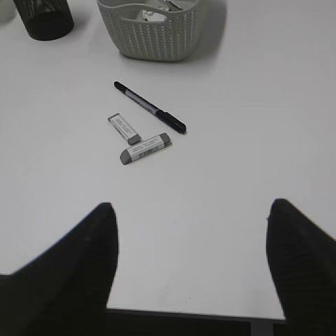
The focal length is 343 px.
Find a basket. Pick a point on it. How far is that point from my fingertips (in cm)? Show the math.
Where the fingertips would meet: pixel (194, 227), depth ≈ 12.1 cm
Basket: pixel (159, 36), depth ≈ 48.5 cm
Forward = object depth − fingertip depth = 48.5 − 12.1 = 36.4 cm
Right of the fingertips ≈ -5.1 cm
Down from the fingertips ≈ -19.3 cm
Straight-line distance = √(forward² + right² + down²) = √(36.4² + (-5.1)² + (-19.3)²) = 41.5 cm
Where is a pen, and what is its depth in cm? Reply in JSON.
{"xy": [150, 106], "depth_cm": 46.3}
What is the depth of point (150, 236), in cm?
36.1
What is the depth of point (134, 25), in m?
0.48
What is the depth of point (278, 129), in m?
0.45
